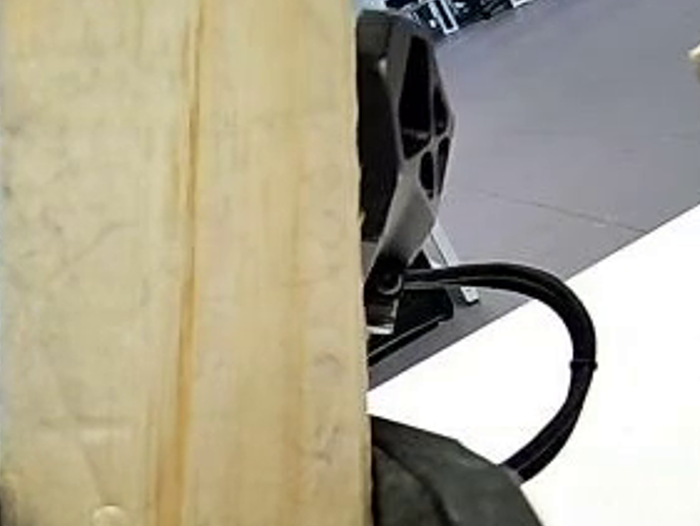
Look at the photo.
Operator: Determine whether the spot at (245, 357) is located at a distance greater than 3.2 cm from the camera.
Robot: yes
